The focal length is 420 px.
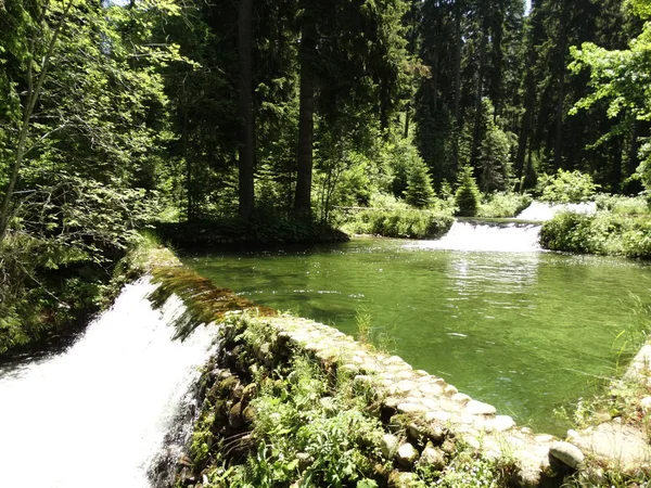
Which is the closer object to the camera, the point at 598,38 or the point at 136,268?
the point at 136,268

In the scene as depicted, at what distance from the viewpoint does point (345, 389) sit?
2.99 meters

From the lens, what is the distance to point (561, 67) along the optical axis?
98.5ft

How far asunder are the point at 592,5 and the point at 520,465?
3660 cm

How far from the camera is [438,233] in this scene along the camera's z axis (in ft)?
58.6

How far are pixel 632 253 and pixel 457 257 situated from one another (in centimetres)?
495

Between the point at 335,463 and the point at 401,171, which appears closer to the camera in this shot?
the point at 335,463

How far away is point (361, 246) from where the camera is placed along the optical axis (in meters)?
14.5

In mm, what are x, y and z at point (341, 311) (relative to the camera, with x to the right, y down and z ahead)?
(235, 1011, 6242)

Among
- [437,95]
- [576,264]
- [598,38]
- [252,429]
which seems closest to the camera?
[252,429]

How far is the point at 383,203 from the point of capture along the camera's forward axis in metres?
22.8

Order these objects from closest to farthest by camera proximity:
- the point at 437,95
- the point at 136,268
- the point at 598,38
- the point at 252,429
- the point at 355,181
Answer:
1. the point at 252,429
2. the point at 136,268
3. the point at 355,181
4. the point at 598,38
5. the point at 437,95

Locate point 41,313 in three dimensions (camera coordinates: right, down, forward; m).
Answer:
(-5.38, 1.33, 7.95)

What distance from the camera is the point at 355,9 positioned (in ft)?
44.3

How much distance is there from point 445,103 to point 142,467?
4114cm

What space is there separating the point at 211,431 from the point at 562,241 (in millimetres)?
13533

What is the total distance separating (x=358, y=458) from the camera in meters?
2.50

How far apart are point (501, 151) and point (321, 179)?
20801 millimetres

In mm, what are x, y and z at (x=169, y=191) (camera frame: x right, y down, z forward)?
(-6239, -2109, 16781)

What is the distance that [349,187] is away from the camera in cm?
1888

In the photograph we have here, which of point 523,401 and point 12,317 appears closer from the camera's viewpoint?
point 523,401

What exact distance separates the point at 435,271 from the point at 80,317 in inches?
295

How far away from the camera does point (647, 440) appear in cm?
201
